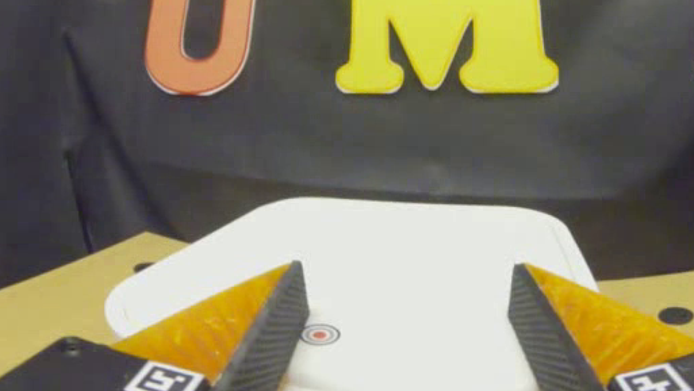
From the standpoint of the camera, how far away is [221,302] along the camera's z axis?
13.9 cm

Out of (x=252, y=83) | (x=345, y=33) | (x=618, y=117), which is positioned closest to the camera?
(x=618, y=117)

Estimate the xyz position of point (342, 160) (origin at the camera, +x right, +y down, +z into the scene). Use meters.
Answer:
(-0.007, -0.063, 0.692)

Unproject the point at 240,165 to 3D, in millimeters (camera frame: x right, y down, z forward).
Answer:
(-193, -54, 766)

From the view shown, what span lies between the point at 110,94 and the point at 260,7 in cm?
43.6

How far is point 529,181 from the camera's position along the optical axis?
1.942ft

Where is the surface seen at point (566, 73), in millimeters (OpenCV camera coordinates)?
(302, -181, 520)

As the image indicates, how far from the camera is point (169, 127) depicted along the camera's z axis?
810 millimetres

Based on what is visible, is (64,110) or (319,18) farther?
(64,110)

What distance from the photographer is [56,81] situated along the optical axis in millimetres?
842

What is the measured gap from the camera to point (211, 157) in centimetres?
78.6

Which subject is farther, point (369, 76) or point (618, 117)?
point (369, 76)

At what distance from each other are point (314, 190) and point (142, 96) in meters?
0.441

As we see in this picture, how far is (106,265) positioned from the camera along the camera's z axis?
72.7 centimetres

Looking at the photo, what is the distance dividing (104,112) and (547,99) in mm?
891

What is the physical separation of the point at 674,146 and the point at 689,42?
17.1 cm

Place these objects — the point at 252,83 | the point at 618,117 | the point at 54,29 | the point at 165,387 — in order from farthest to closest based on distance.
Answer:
the point at 54,29 → the point at 252,83 → the point at 618,117 → the point at 165,387

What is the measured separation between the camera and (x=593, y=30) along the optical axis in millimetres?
482

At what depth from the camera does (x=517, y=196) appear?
605 millimetres

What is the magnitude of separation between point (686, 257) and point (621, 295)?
0.445 ft

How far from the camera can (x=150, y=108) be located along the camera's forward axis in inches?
32.25

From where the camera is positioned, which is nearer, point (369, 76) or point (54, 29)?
point (369, 76)

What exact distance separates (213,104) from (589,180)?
2.132 ft
